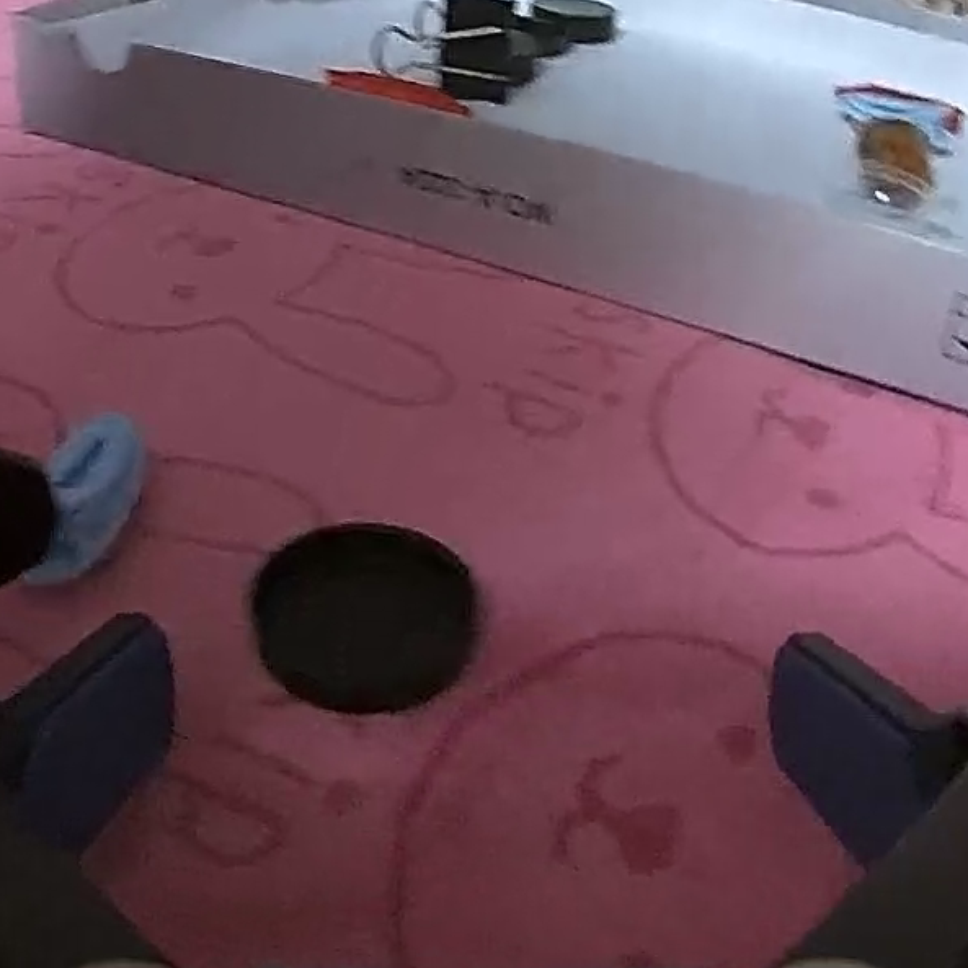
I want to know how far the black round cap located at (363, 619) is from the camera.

17.1 centimeters

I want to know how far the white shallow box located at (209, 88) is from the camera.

28.9 centimeters

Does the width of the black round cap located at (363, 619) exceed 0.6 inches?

Yes

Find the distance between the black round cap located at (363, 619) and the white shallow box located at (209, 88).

16.4 centimeters

